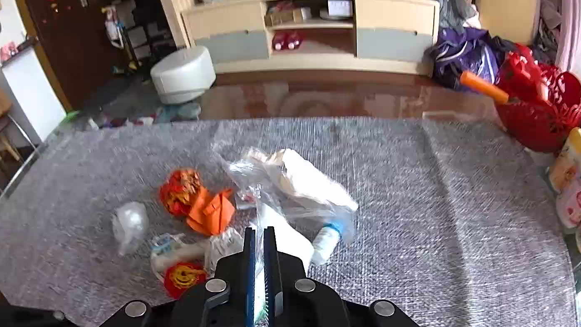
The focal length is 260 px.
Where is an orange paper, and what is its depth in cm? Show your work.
Position in the image: (211, 214)
Edge pixels: (193, 201), (231, 217)
Span in the image = sqrt((231 - 193)^2 + (217 - 201)^2) = 41 px
Real span ≈ 4.0 cm
Distance = focal length * real span / span in the image = 260 * 4.0 / 41 = 25.4 cm
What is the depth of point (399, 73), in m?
1.232
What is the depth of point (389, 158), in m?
0.284
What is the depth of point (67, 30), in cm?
149.2
